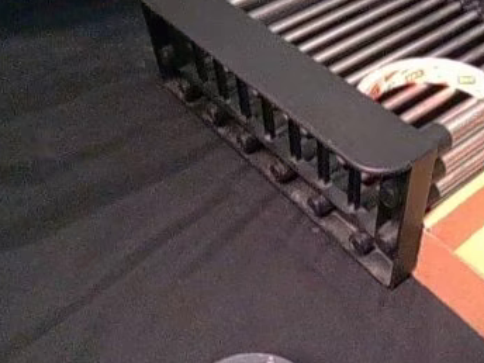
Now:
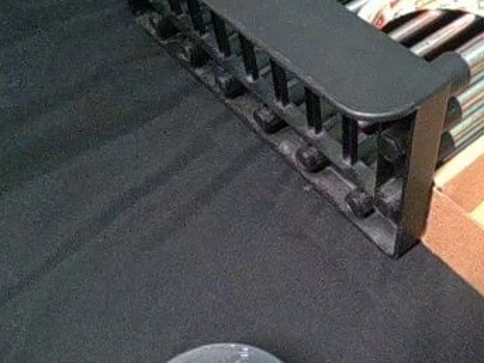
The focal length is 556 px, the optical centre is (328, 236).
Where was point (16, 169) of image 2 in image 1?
[63, 210]
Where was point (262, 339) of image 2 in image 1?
[280, 354]
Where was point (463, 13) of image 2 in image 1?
[445, 86]
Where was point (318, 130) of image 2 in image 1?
[326, 181]
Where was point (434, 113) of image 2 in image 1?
[424, 170]
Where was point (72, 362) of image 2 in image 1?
out of view
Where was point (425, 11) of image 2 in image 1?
[414, 85]
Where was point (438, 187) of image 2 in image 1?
[427, 229]
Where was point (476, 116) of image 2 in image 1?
[457, 171]
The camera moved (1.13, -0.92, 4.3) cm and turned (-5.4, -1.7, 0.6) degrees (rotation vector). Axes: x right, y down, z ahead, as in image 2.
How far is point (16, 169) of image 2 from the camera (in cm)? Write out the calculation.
In image 1: (63, 210)
Lens distortion: small
Without the rotation = (63, 210) rotated by (5.4, 1.7, -0.6) degrees = (80, 160)
Disparity in x = 80 - 16 = 64 px
Pixels from centre = 80 - 328 = -248 px
Depth = (focal length · move right - pixels from centre · move ahead) / disparity = (556 · 1.13 - (-248) · 4.3) / 64 = (628.28 - (-1066.4)) / 64 = 1694.68 / 64 = 26.5 cm
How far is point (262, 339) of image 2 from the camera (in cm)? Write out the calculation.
In image 1: (280, 354)
Lens distortion: small
Without the rotation = (280, 354) rotated by (5.4, 1.7, -0.6) degrees = (298, 300)
Disparity in y = 300 - 339 = -39 px
Pixels from centre = 300 - 236 = 64 px
Depth = (focal length · move down - pixels from centre · move ahead) / disparity = (556 · (-0.92) - 64 · 4.3) / (-39) = (-511.52 - 275.2) / (-39) = -786.72 / (-39) = 20.2 cm
